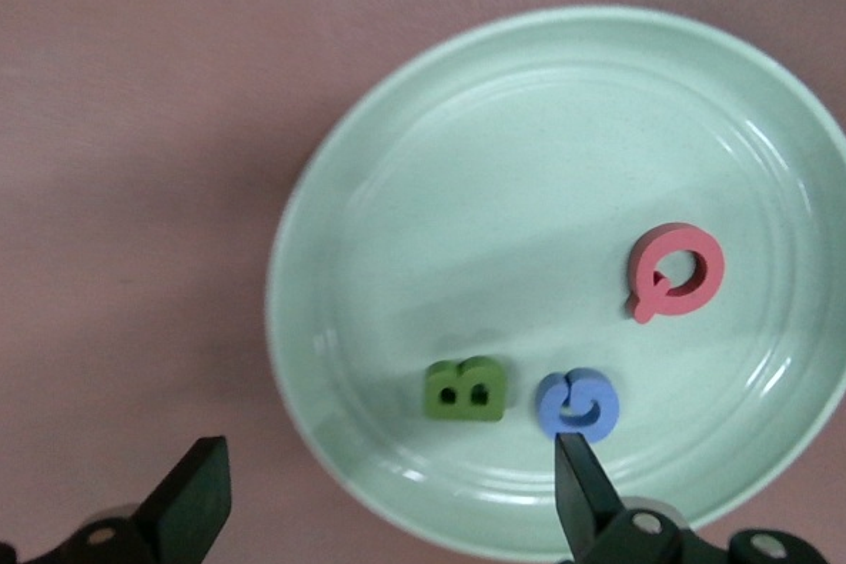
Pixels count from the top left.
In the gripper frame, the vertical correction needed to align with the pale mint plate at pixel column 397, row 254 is 2.0 inches up.
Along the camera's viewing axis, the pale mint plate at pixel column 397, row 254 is 7.8 inches out.
